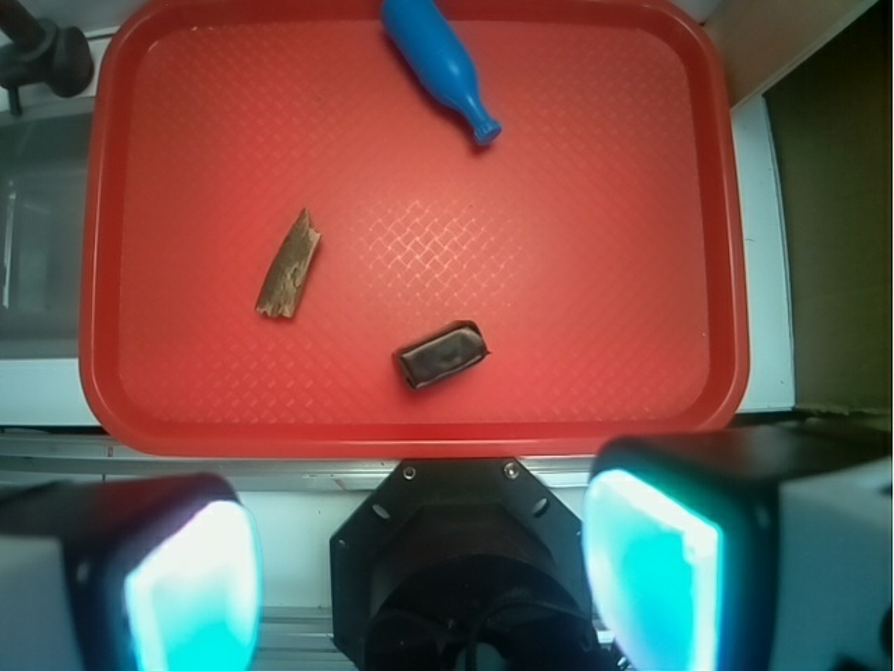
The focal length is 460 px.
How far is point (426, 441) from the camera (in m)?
0.264
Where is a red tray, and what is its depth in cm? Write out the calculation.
Location: (418, 434)
Opposite edges: (85, 229), (739, 229)
Size in pixels = 739 - 85 = 654 px
True size ≈ 40.3 cm
Distance from the camera = focal length · true size / size in pixels = 460 · 40.3 / 654 = 28.3 cm
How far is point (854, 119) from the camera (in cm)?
23.2
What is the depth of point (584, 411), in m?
0.279
